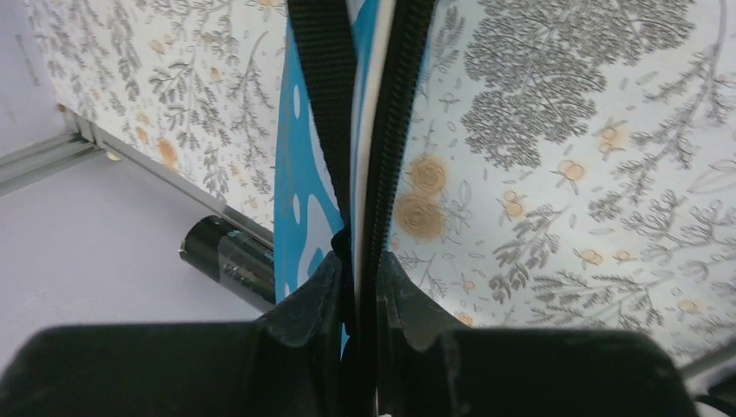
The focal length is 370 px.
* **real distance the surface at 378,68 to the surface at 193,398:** 0.082 metres
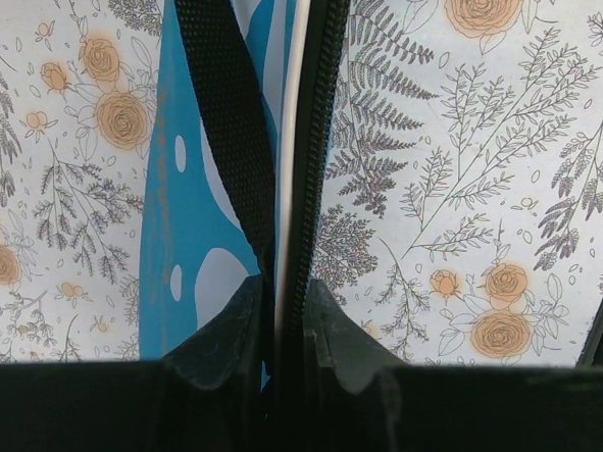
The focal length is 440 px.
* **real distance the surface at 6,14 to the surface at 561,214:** 0.384 metres
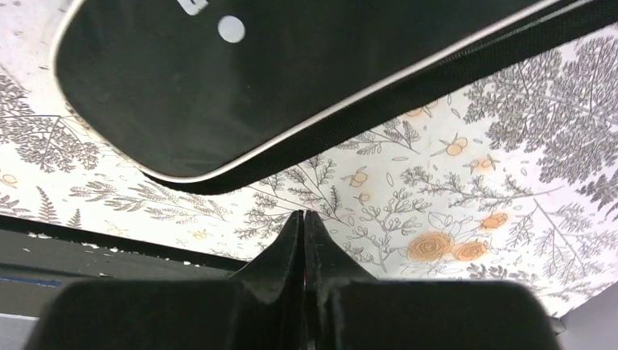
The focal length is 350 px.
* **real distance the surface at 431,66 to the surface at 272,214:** 0.151 metres
